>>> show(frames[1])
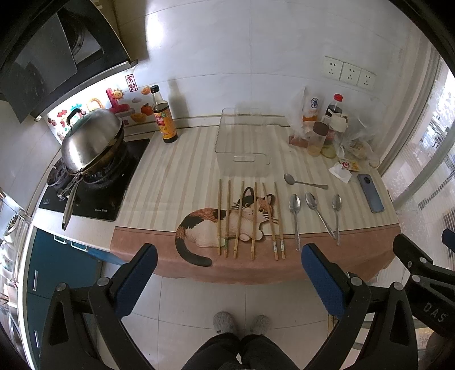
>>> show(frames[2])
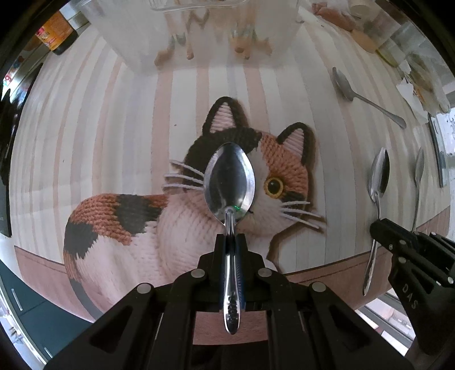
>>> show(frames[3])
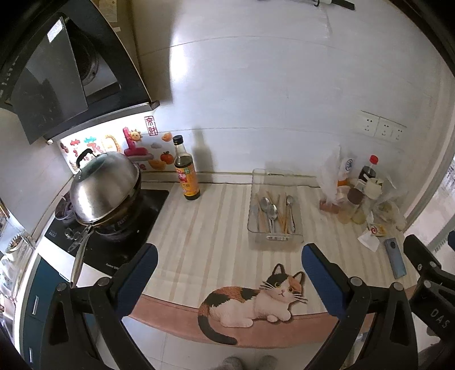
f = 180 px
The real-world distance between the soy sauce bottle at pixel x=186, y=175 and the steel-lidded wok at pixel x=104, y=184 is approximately 0.27 meters.
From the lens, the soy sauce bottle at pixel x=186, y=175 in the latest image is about 0.55 meters away.
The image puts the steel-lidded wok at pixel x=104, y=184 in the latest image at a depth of 0.41 meters.
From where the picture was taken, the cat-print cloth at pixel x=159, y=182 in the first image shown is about 0.54 meters away.
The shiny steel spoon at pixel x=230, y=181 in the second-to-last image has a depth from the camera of 0.13 meters.
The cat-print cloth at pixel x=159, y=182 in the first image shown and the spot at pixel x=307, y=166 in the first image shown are 0.50 meters apart.
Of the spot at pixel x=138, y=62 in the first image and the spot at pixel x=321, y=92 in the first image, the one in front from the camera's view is the spot at pixel x=138, y=62 in the first image.
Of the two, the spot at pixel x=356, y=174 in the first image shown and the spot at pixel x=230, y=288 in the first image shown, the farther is the spot at pixel x=230, y=288 in the first image shown.
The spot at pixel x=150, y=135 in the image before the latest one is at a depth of 0.13 meters.
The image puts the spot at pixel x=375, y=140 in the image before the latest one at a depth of 0.14 meters.
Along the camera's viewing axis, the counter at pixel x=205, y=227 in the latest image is 0.54 meters out.
